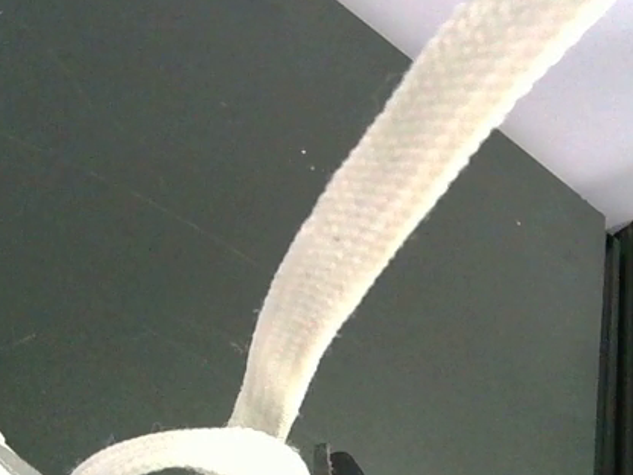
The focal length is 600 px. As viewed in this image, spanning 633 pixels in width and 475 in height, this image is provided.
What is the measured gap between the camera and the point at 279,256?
0.34 metres

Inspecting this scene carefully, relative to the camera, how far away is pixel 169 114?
36.3 centimetres

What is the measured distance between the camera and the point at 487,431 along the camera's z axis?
1.131 ft

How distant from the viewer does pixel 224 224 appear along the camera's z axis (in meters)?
0.33

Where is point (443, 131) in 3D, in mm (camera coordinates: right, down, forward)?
(15, -13, 73)

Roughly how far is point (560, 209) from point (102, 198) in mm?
419

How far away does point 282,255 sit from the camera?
1.126 ft

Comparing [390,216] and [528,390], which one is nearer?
[390,216]

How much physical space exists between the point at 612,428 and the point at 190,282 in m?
0.31

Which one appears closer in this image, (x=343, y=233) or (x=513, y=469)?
(x=343, y=233)

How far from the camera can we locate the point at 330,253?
0.08 meters

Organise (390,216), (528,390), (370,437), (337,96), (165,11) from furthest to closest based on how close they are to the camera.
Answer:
(337,96) → (165,11) → (528,390) → (370,437) → (390,216)

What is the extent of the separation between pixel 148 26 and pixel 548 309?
1.146ft

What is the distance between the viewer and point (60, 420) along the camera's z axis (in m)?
0.23

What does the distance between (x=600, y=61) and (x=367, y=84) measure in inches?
9.06

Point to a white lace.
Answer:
(417, 137)

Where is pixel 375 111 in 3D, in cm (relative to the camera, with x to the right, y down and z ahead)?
(4.6, -10.0, 48.7)

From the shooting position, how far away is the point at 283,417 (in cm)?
9.1
